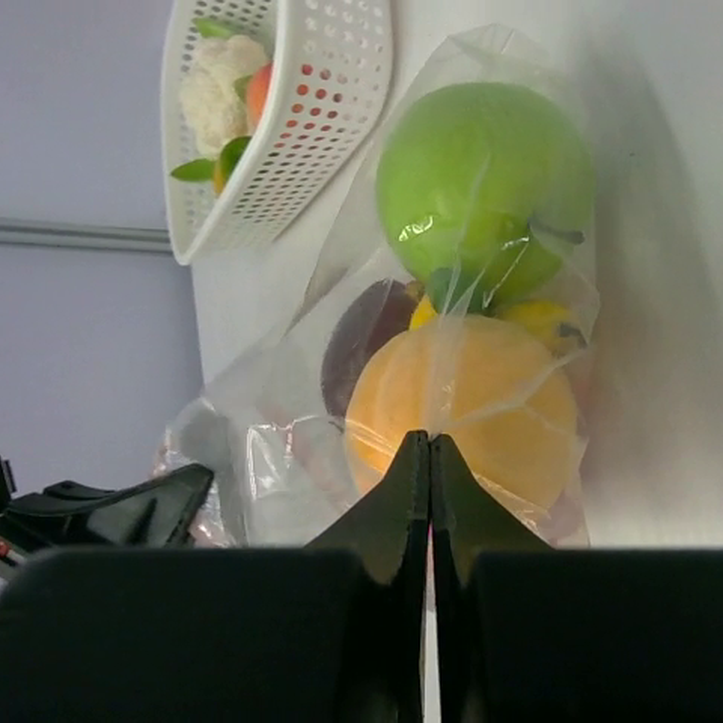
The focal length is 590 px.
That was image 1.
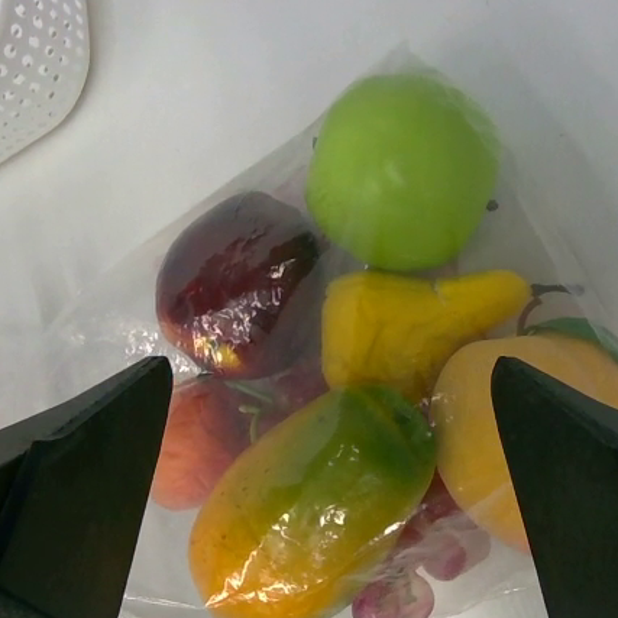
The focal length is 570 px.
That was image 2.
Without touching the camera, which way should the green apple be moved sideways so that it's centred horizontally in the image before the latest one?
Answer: Left
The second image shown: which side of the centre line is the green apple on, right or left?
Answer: Right
